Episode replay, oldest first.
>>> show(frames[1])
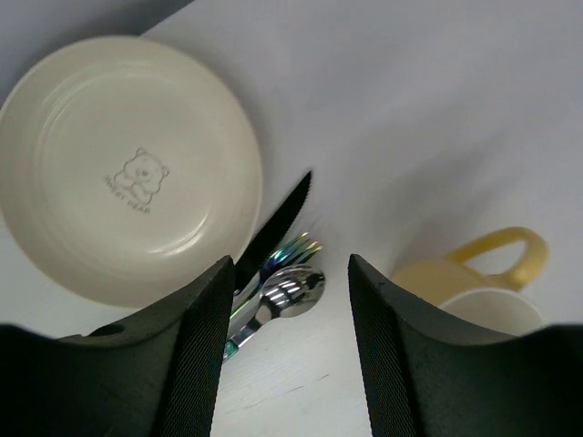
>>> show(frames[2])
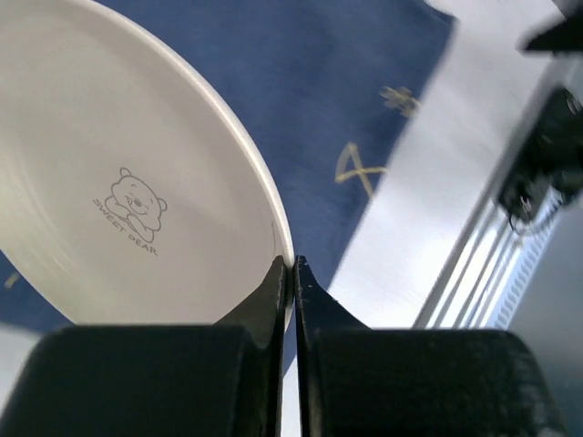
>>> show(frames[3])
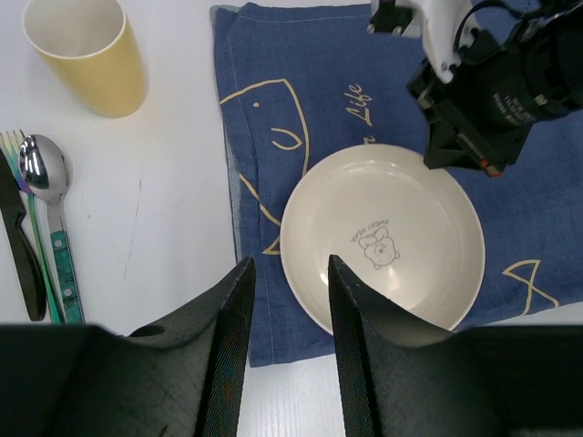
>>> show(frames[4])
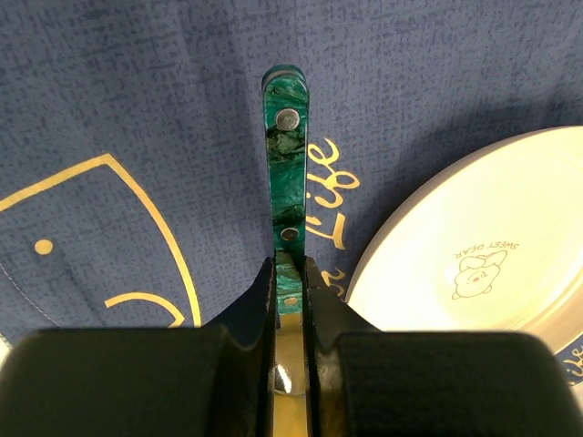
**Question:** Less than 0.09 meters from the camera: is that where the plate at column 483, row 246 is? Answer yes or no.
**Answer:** no

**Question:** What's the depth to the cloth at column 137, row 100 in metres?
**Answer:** 0.124 meters

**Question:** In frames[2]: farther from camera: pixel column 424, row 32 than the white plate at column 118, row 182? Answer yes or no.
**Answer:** yes

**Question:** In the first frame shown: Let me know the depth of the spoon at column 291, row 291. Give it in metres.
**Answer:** 0.271 meters

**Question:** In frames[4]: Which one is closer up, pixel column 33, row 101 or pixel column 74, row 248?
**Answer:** pixel column 33, row 101

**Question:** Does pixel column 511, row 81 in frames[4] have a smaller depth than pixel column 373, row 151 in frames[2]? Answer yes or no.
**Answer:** yes

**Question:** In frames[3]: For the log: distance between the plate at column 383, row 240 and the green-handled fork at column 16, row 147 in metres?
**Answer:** 0.378 meters

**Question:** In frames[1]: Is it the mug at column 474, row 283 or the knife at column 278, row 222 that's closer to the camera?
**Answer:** the mug

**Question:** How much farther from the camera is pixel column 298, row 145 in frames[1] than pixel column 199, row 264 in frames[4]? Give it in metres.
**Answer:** 0.110 meters

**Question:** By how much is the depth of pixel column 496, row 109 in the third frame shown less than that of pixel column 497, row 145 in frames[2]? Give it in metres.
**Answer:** 0.237 meters

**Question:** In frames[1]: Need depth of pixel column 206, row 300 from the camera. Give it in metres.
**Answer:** 0.102 meters

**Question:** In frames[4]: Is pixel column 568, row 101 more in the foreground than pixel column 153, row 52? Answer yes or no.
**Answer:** no

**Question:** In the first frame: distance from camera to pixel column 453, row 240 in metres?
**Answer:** 0.290 meters

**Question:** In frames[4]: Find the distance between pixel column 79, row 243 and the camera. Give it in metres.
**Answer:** 0.147 meters

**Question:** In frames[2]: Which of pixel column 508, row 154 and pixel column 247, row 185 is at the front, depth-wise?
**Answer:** pixel column 247, row 185

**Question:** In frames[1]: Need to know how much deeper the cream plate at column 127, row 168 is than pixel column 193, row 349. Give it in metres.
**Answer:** 0.188 meters

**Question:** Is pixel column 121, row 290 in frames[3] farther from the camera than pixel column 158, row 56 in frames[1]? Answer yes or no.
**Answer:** yes

